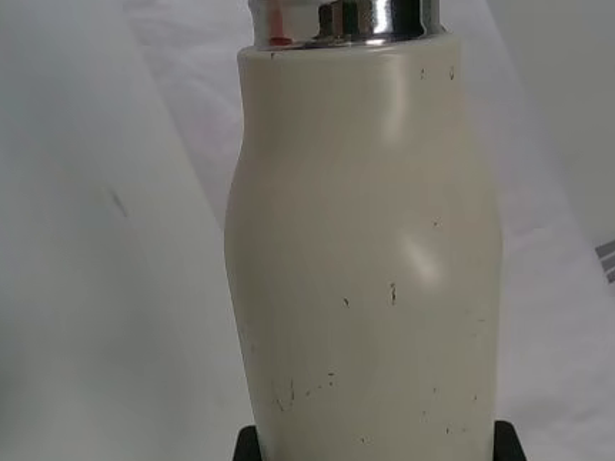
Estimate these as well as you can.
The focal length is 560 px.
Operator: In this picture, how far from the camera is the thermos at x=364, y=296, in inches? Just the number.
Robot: 4.7
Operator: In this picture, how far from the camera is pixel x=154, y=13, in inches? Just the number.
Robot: 22.4
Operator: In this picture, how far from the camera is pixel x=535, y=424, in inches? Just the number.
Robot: 20.6
